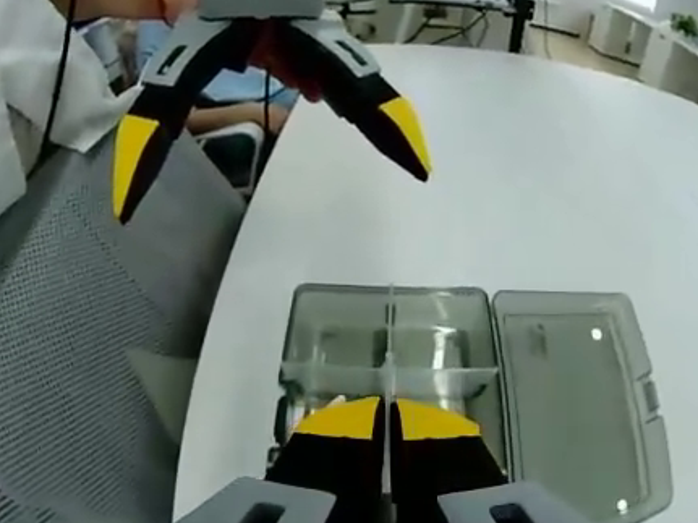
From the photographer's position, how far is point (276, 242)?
0.958 ft

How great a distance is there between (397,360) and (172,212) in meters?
0.210

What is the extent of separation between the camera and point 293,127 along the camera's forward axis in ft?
1.352

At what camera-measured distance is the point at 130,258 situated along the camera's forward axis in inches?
8.60

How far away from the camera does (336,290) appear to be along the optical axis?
20.3cm

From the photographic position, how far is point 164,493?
179 mm

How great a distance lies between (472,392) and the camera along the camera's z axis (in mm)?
188

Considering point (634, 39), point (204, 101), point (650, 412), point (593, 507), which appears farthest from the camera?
point (634, 39)

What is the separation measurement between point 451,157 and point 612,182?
20.5 centimetres

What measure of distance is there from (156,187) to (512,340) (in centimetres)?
28.2

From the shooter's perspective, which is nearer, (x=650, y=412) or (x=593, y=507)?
(x=593, y=507)

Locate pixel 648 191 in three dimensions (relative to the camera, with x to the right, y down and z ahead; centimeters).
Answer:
(36.6, -8.3, 29.6)

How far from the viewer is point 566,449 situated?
144mm

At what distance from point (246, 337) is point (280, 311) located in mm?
32

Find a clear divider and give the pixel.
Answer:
(389, 335)

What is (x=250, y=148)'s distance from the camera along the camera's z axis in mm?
789

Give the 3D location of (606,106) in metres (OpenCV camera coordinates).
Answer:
(0.451, -0.277, 0.435)

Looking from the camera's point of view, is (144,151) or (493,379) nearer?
(144,151)
